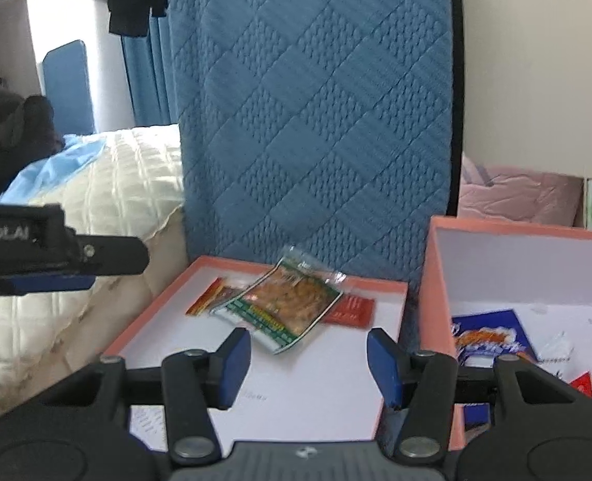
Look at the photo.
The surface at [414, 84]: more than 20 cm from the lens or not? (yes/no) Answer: Yes
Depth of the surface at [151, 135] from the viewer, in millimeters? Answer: It's 810 mm away.
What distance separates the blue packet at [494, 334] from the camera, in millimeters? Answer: I'd estimate 360 mm.
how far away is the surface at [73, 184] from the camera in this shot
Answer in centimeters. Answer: The camera is 56.1 cm from the surface at [73, 184].
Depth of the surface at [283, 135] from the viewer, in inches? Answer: The depth is 18.1 in.
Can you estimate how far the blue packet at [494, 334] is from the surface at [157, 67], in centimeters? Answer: It comes to 252.3 cm.
